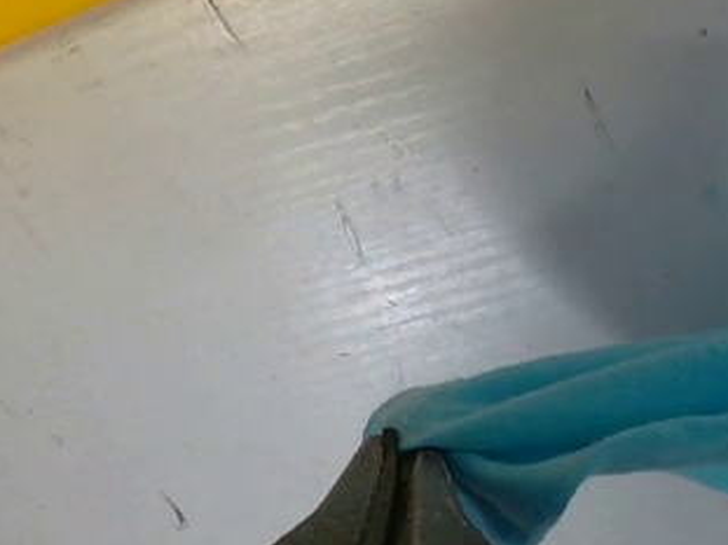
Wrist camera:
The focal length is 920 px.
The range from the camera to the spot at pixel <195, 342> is 24.6 cm.
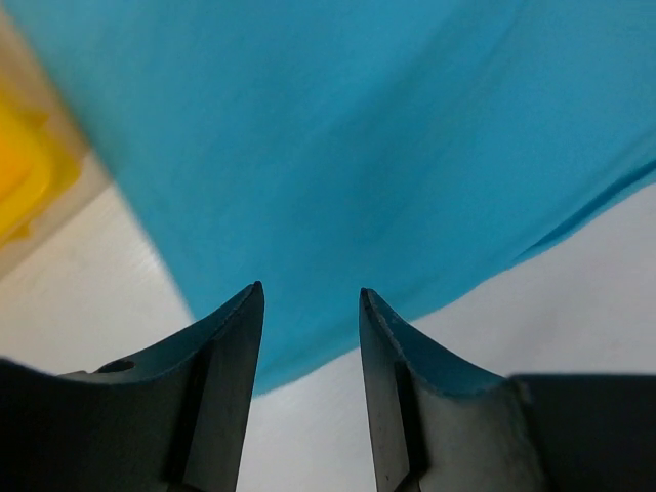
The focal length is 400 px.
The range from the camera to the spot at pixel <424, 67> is 26.5 cm.
